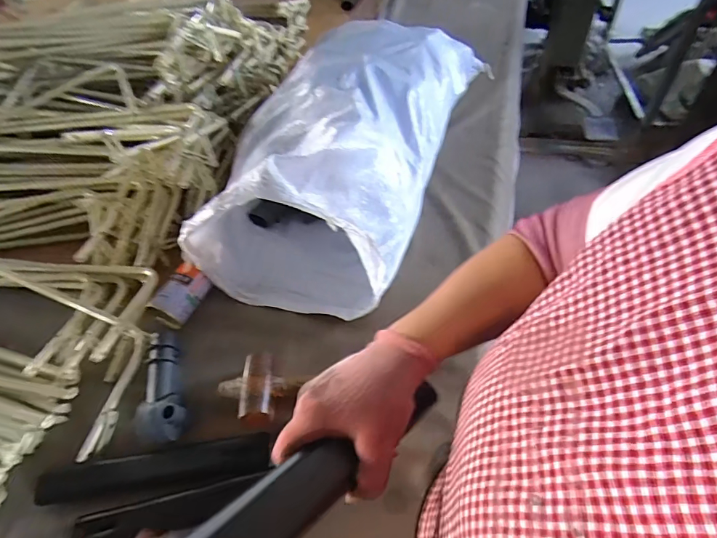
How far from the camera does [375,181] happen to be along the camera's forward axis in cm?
71.6

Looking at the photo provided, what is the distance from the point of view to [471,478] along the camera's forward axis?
0.800ft

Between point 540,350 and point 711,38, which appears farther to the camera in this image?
point 711,38

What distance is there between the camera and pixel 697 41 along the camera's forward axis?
6.823ft

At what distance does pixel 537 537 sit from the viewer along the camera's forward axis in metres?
0.193

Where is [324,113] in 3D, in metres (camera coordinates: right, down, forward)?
(-0.058, -0.267, 0.737)

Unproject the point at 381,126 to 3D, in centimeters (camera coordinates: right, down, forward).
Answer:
(4.0, -25.0, 74.7)

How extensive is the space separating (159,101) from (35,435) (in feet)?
2.168

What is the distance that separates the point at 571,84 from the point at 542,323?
243.2 cm

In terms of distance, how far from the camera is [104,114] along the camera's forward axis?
947 millimetres

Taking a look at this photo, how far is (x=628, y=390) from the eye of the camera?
0.654ft

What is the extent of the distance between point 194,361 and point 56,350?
223 millimetres

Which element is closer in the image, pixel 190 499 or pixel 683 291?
pixel 683 291

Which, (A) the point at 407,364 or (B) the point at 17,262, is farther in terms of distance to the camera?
(B) the point at 17,262

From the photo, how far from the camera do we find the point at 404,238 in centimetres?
76.5

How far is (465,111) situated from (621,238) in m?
0.947

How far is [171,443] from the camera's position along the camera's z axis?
2.082 ft

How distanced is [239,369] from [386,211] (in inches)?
14.28

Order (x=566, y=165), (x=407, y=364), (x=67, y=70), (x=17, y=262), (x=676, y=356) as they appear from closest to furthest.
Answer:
(x=676, y=356)
(x=407, y=364)
(x=17, y=262)
(x=67, y=70)
(x=566, y=165)

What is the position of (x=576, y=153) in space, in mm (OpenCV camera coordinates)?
(1040, -553, 2022)

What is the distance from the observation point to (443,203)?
2.911 feet

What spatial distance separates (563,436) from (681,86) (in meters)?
2.419

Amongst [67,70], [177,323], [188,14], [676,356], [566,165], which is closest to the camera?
[676,356]
